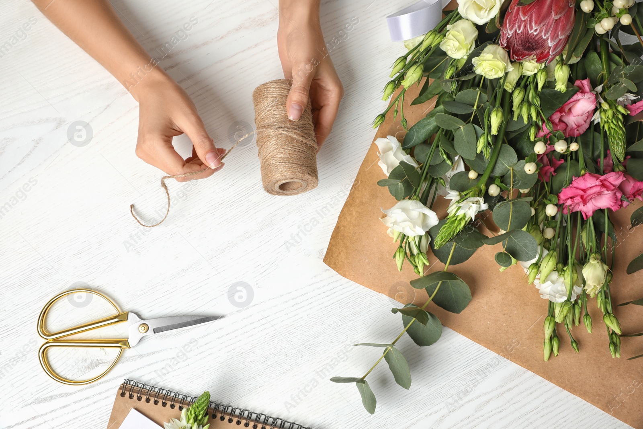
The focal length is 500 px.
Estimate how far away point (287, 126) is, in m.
0.523
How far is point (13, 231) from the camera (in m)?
0.605
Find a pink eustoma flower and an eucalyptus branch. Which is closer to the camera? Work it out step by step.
Pink eustoma flower: at (592, 193), depth ~ 42.2 cm
Eucalyptus branch: at (414, 318), depth ~ 53.1 cm
Depths: 42.2 < 53.1
Closer: pink eustoma flower
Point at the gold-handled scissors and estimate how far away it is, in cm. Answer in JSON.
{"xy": [115, 343], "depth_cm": 58.9}
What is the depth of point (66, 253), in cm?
60.4
